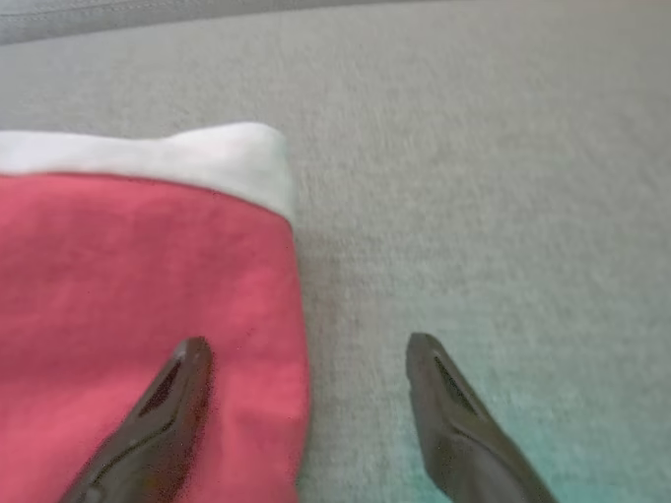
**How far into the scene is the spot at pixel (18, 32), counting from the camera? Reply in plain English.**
The spot at pixel (18, 32) sits 41.2 centimetres from the camera.

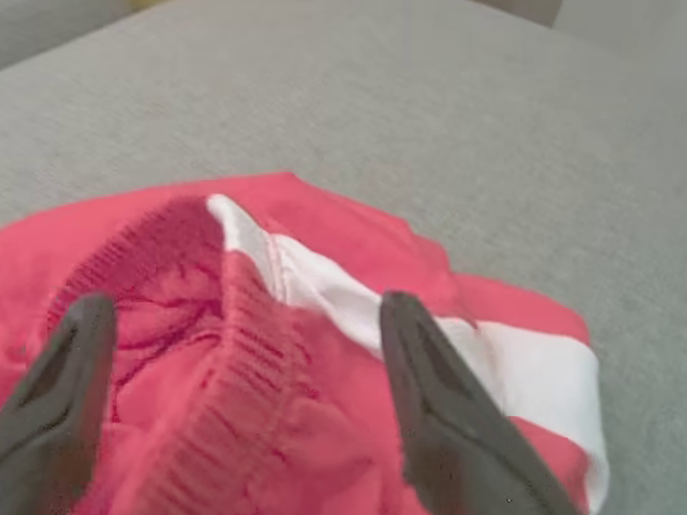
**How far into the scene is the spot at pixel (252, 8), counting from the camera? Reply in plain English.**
The spot at pixel (252, 8) sits 44.2 centimetres from the camera.

